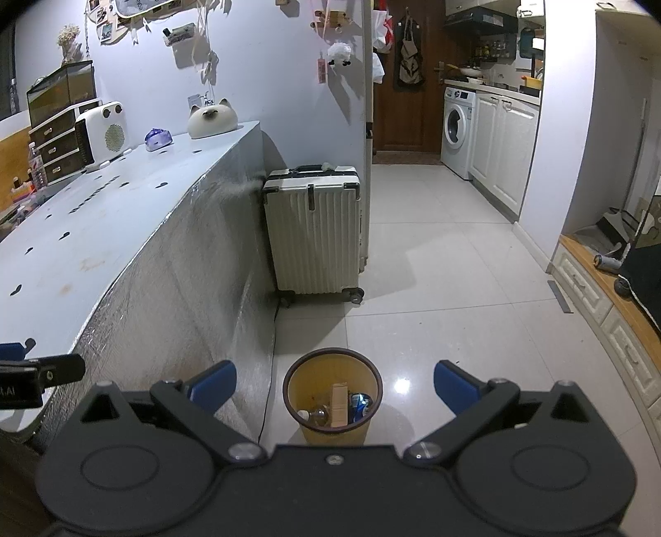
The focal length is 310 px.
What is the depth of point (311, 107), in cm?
101.5
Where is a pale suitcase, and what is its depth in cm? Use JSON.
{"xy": [310, 205], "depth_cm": 104.0}
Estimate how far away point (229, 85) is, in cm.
93.3
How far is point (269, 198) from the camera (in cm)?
101.4
